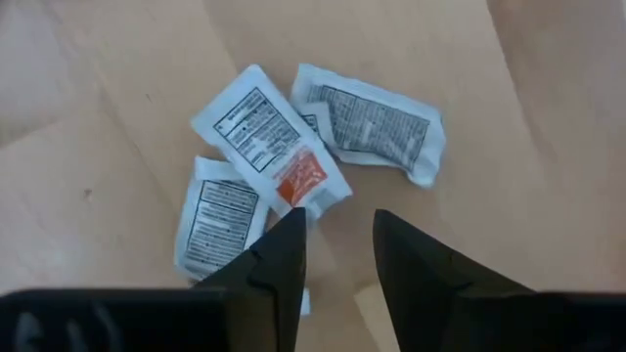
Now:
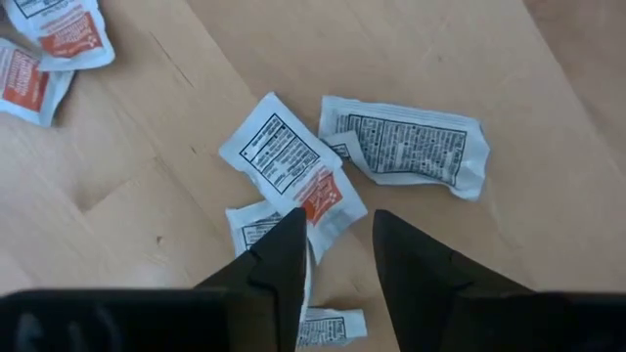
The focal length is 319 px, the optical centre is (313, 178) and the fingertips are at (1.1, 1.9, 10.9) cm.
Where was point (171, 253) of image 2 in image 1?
[101, 212]
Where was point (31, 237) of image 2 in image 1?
out of view
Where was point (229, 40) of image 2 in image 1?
out of view
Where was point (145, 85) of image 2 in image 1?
[100, 13]
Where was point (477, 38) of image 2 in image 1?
[447, 35]
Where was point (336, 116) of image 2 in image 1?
[310, 85]
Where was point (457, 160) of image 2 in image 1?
[417, 147]
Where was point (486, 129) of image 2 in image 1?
[445, 121]
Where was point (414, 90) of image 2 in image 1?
[384, 72]
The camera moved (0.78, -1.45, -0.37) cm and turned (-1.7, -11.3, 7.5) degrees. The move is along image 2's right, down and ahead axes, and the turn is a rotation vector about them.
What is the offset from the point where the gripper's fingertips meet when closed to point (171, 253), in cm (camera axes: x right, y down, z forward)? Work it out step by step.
In image 1: (101, 212)
Lens distortion: small
With the camera's turn undone = (101, 212) rotated by (1.7, 11.3, -7.5) degrees = (187, 220)
Shift in y = 220 - 253 = -33 px
Pixels from centre = 220 - 178 = 42 px
Depth = (focal length × move down - pixels from centre × move ahead) / shift = (319 × (-1.45) - 42 × (-0.37)) / (-33) = (-462.55 - (-15.54)) / (-33) = -447.01 / (-33) = 13.5 cm
Right of the camera = (x - centre x) × depth / focal length = (171 - 313) × 13.5 / 319 = -6.0 cm
Down from the camera = (y - centre y) × depth / focal length = (253 - 178) × 13.5 / 319 = 3.2 cm
From the fingertips = (right, down, depth) - fingertips = (-6.0, 3.2, 13.5) - (1.1, 1.9, 10.9) = (-7.1, 1.3, 2.6) cm
Between the fingers? no
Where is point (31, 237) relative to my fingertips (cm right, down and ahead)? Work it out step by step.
In image 1: out of view, so can't triangulate
Depth by eye ≈ 13.9 cm
Right of the camera = (x - centre x) × depth / focal length = (31 - 313) × 13.9 / 319 = -12.3 cm
Down from the camera = (y - centre y) × depth / focal length = (237 - 178) × 13.9 / 319 = 2.6 cm
From the fingertips = (right, down, depth) - fingertips = (-12.3, 2.6, 13.9) - (1.1, 1.9, 10.9) = (-13.4, 0.7, 3.0) cm
Between the fingers? no
